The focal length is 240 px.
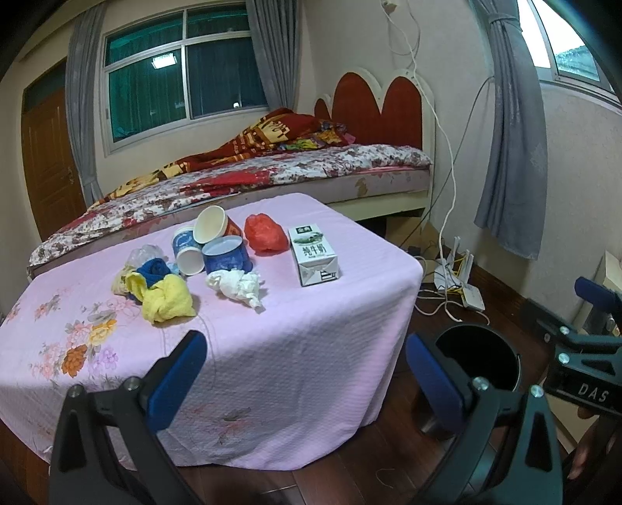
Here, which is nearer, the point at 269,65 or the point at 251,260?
the point at 251,260

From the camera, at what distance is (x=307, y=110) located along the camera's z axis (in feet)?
6.52

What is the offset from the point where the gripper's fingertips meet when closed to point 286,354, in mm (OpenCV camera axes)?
(-22, 83, 165)

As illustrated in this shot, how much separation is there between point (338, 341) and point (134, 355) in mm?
284

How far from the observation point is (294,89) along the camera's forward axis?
182.0 centimetres

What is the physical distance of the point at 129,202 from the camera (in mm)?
651

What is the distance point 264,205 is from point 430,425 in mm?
772

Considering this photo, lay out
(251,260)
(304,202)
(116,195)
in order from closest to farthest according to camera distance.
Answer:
(251,260), (304,202), (116,195)

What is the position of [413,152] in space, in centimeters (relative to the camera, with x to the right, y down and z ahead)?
(51.5, -52.7, 94.3)

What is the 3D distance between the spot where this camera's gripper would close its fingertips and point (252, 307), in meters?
0.19

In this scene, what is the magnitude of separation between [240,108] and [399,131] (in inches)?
61.55

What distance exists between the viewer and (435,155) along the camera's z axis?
991 millimetres

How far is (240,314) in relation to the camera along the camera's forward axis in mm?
297

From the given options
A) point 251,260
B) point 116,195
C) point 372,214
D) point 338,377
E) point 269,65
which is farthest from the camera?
point 269,65

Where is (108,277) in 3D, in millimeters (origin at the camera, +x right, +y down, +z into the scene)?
(-464, 31, 423)

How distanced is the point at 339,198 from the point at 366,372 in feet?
2.29

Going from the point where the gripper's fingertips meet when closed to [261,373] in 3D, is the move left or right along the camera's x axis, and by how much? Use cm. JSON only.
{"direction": "left", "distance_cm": 5.7}

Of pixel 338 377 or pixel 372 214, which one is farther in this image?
pixel 372 214

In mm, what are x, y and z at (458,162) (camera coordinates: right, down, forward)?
(734, -488, 876)

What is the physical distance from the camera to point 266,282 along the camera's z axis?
35.5 cm

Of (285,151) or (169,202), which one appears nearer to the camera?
(169,202)

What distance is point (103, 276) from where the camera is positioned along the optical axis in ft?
1.42

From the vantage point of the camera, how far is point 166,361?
82 millimetres

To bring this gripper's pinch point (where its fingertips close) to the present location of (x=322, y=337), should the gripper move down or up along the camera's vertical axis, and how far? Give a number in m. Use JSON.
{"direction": "down", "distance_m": 0.061}

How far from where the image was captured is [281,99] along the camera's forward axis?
6.041 ft

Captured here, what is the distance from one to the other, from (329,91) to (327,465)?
240.1 cm

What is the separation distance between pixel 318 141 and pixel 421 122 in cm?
74.4
